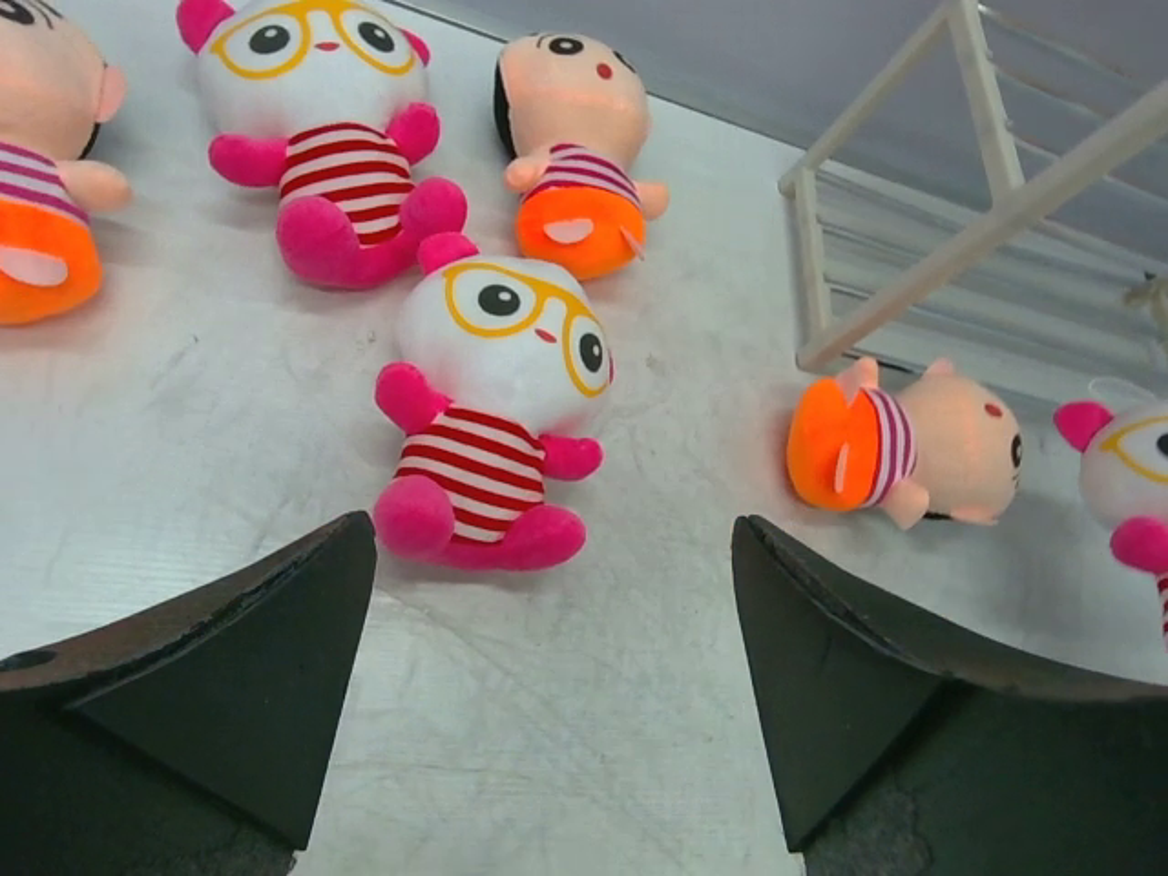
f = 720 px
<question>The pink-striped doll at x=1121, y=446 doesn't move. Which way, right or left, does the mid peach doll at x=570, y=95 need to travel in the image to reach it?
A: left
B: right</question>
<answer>B</answer>
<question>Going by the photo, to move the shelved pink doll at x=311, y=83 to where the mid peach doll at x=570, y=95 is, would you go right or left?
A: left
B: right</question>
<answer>B</answer>
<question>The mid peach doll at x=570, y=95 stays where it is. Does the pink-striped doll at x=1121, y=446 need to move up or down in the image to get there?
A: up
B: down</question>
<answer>A</answer>
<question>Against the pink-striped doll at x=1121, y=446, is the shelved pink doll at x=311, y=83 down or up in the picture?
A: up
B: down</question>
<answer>A</answer>
